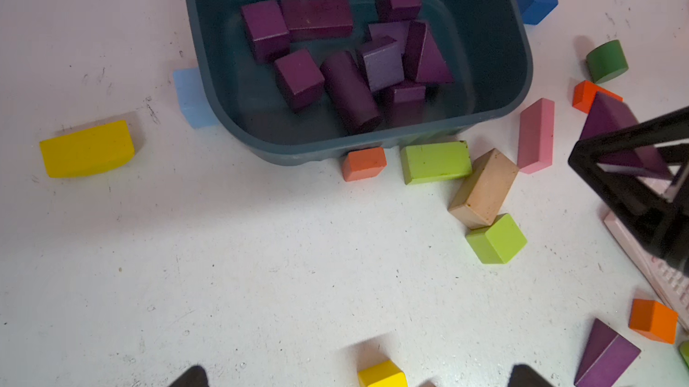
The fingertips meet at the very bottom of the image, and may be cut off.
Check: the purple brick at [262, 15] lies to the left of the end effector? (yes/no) yes
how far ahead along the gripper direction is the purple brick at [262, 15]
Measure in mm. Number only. 210
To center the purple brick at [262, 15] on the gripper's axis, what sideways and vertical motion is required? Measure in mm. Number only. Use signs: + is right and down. [-72, -105]
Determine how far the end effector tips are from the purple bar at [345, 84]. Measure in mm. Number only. 208
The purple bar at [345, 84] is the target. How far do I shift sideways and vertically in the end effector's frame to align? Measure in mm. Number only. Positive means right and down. [-9, -60]
